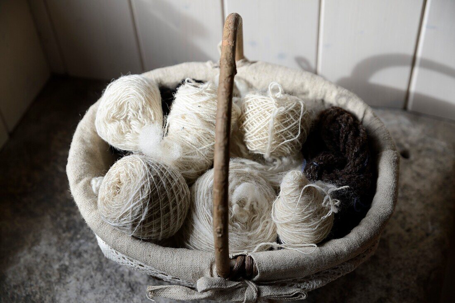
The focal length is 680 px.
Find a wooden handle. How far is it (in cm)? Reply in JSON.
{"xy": [222, 140], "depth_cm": 72.4}
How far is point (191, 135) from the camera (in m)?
0.912
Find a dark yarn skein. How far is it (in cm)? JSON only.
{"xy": [341, 164], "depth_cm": 92.1}
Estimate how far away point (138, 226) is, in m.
0.823
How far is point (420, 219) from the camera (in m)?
1.052
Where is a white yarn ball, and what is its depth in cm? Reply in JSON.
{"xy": [188, 131], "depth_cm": 91.5}
